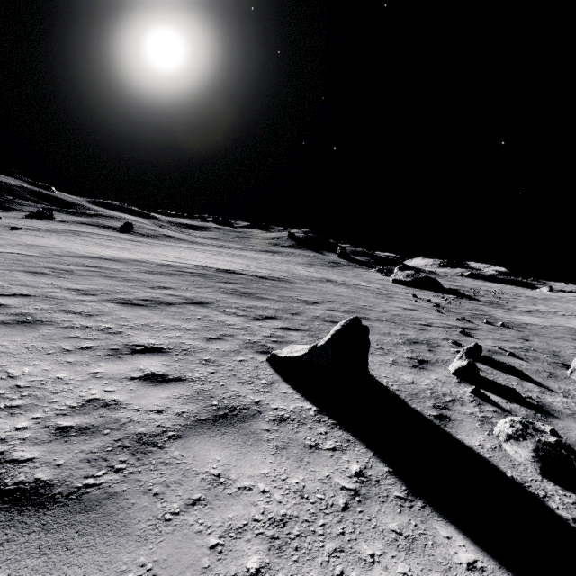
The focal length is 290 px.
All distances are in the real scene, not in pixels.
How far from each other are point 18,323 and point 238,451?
457cm

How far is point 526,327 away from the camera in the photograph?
51.3 ft

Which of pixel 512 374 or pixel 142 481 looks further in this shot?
pixel 512 374

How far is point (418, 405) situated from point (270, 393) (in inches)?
91.3

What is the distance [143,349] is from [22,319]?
92.1 inches

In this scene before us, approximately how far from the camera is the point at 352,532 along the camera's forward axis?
207cm

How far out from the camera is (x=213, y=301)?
9297 millimetres

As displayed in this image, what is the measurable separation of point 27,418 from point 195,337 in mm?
3109

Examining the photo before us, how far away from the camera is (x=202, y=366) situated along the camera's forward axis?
437cm

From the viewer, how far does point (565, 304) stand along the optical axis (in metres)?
38.9

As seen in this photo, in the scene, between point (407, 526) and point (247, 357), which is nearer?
point (407, 526)

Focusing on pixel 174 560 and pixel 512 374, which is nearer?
pixel 174 560

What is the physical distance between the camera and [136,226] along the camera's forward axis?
167ft

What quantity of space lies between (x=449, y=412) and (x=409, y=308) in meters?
11.7

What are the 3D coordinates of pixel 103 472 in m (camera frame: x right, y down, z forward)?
(-1.40, 1.40, 2.18)

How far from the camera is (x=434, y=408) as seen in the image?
174 inches

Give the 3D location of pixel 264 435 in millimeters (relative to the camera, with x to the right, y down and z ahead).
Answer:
(-248, 1532, 2998)

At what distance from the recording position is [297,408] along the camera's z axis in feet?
12.0

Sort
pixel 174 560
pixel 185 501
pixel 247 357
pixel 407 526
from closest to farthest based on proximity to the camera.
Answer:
pixel 174 560, pixel 185 501, pixel 407 526, pixel 247 357

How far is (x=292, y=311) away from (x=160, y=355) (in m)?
5.71

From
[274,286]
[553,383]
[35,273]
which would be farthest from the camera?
[274,286]

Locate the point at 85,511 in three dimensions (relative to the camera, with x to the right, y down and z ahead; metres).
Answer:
(-1.31, 1.45, 1.87)

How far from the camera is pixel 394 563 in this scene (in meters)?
1.90
